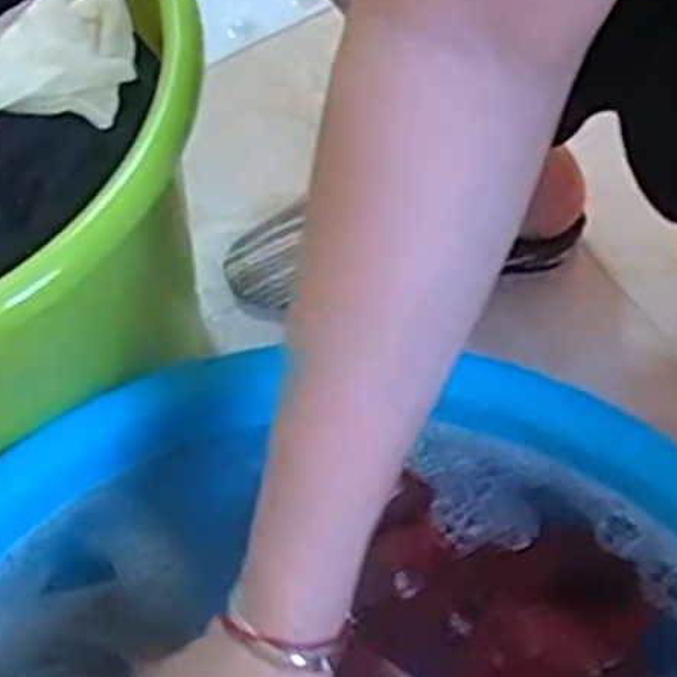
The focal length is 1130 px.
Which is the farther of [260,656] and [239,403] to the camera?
[239,403]

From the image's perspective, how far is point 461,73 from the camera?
1.105 ft

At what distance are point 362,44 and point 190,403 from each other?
0.268 meters

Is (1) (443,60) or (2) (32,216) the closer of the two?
(1) (443,60)

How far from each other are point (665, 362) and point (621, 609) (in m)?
0.262

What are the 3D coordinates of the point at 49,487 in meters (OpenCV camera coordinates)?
(-0.141, 0.073, 0.553)

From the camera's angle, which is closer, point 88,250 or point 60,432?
point 88,250

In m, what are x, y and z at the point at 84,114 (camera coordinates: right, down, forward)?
(-0.108, -0.095, 0.478)

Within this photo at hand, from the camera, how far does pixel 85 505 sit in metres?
0.562

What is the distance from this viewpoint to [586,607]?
53.1 centimetres

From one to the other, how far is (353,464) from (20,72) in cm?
21.0

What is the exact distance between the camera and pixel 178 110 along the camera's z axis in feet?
1.566

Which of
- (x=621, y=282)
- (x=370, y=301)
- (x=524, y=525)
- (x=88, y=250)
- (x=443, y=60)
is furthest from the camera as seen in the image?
(x=621, y=282)

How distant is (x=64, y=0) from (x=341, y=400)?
224 mm

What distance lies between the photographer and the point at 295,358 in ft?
1.297

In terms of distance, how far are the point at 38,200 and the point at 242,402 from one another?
6.31 inches

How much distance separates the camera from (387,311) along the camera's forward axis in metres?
0.379

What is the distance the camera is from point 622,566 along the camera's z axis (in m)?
0.539

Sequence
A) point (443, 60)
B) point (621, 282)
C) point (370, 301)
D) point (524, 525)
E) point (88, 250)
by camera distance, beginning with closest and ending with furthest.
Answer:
1. point (443, 60)
2. point (370, 301)
3. point (88, 250)
4. point (524, 525)
5. point (621, 282)

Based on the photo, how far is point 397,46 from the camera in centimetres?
33.8

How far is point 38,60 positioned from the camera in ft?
1.500

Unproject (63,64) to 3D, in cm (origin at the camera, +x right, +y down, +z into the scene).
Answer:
(-11.3, -11.2, 46.0)

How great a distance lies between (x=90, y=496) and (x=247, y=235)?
0.955 feet
